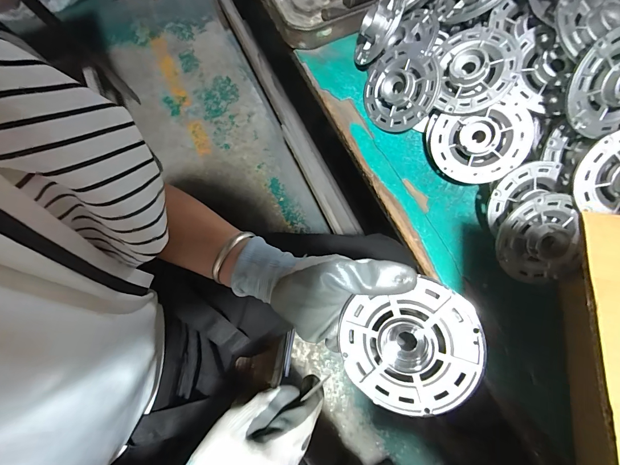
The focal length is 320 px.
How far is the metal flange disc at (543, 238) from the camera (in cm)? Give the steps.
Edges: (540, 194), (540, 283)
Real size ≈ 10.4 cm
Size in the image = 283 − 194 = 89 px
Distance from the camera = focal length × real size ÷ size in the image = 320 × 10.4 ÷ 89 = 37.4 cm
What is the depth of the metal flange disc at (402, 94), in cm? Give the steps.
Edges: (402, 44), (401, 132)
Real size ≈ 12.2 cm
Size in the image = √((402 − 401)² + (132 − 44)²) = 88 px
Distance from the camera = focal length × real size ÷ size in the image = 320 × 12.2 ÷ 88 = 44.4 cm
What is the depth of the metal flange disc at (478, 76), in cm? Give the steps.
Edges: (435, 54), (522, 54)
Real size ≈ 11.0 cm
Size in the image = 522 − 435 = 87 px
Distance from the camera = focal length × real size ÷ size in the image = 320 × 11.0 ÷ 87 = 40.5 cm
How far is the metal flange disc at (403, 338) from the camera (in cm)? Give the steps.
Edges: (339, 346), (486, 346)
Real size ≈ 11.9 cm
Size in the image = 486 − 339 = 147 px
Distance from the camera = focal length × real size ÷ size in the image = 320 × 11.9 ÷ 147 = 25.9 cm
